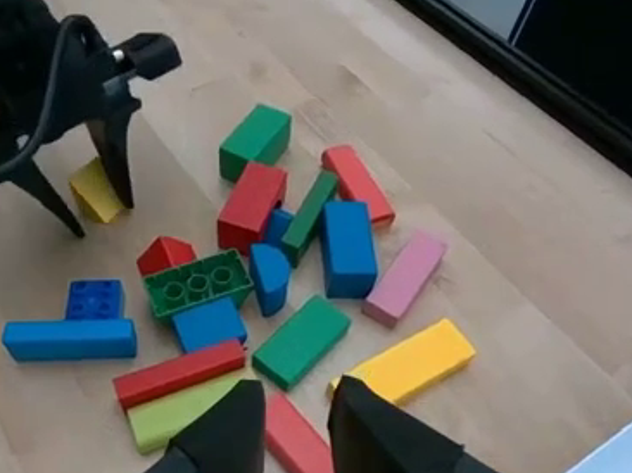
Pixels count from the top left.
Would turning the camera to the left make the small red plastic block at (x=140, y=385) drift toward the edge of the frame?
No
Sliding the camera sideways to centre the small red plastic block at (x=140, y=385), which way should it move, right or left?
Left
